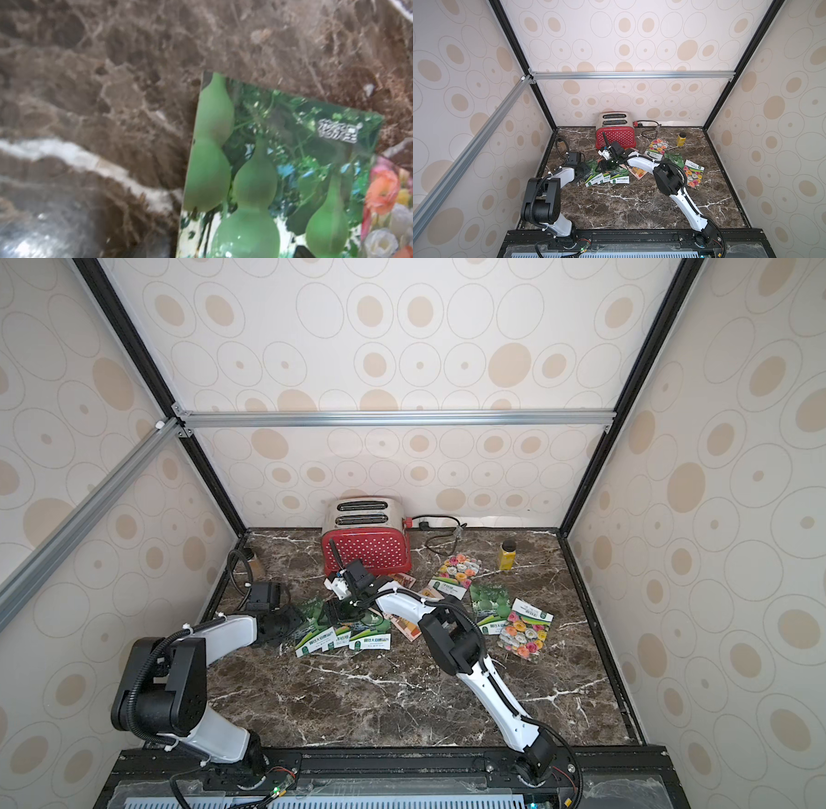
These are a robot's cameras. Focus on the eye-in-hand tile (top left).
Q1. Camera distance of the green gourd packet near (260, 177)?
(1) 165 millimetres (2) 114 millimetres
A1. (2)

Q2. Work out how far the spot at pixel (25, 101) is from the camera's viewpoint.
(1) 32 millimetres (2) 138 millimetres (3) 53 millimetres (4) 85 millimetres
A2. (4)

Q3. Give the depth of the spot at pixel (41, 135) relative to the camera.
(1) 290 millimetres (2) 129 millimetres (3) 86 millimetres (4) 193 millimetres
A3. (3)

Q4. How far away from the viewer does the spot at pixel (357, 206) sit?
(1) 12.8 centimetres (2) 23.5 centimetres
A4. (1)

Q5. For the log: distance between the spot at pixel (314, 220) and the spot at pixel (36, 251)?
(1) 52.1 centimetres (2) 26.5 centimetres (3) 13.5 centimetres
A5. (3)

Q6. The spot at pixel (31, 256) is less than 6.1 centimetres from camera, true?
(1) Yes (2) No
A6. (2)

